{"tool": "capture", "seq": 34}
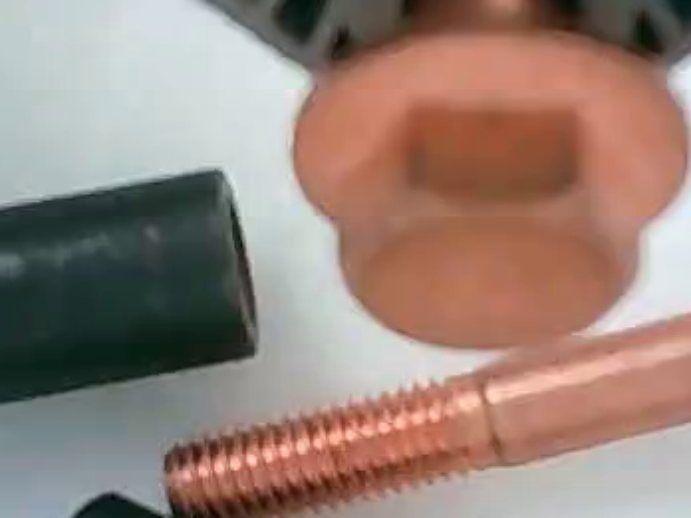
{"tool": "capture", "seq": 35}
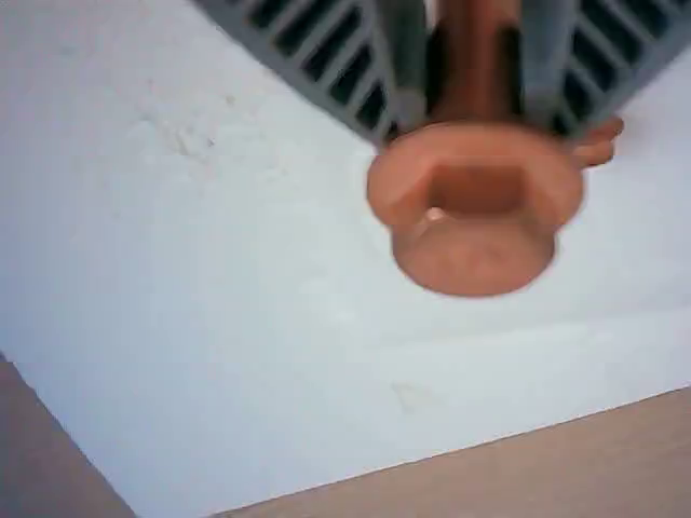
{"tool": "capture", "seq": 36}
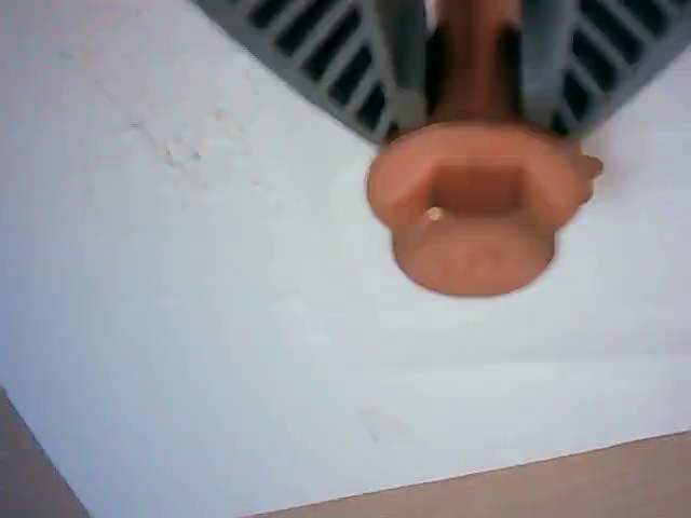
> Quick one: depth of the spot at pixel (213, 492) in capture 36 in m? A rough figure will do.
Approx. 0.23 m
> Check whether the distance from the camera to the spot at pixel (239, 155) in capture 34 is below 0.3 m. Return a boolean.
True
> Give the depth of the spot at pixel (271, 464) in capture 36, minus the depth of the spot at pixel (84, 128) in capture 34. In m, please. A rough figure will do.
0.05 m
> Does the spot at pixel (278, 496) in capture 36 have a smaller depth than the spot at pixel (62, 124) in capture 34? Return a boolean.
False
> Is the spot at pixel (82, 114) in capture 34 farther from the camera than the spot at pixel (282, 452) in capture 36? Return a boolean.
False
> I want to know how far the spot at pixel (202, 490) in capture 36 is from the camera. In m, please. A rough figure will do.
Approx. 0.23 m
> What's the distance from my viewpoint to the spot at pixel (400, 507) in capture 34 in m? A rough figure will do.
Approx. 0.22 m
